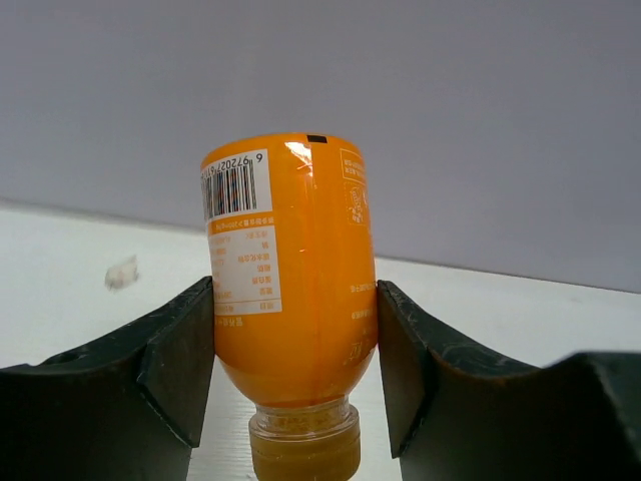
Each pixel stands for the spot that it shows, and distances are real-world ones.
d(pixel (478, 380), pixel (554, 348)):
17.8 inches.
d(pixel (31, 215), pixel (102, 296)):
3.7 inches.
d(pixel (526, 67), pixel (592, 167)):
5.0 inches.
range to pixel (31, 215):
12.8 inches.
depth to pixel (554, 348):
16.7 inches.
